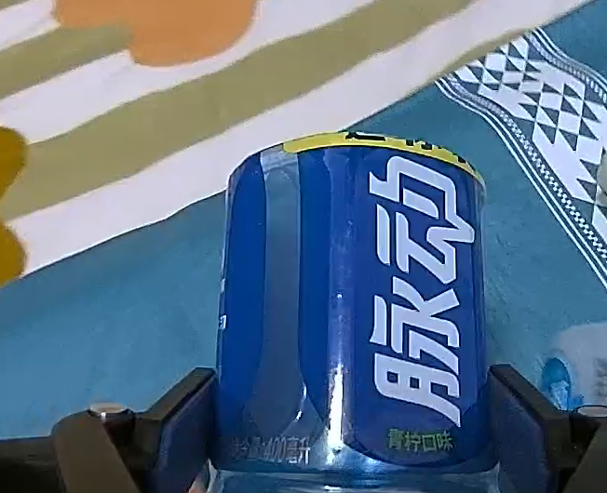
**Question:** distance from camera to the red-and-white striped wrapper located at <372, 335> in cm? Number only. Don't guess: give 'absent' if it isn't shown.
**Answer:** absent

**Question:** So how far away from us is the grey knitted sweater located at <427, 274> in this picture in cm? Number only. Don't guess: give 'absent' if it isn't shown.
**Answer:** absent

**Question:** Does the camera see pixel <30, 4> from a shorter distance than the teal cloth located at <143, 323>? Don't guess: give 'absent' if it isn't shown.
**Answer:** nope

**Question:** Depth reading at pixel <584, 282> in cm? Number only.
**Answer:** 27.2

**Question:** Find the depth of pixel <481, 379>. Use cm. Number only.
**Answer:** 13.0

